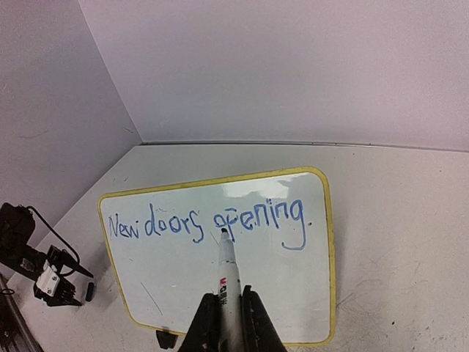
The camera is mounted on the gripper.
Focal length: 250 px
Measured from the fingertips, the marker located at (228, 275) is 1.3 centimetres away.
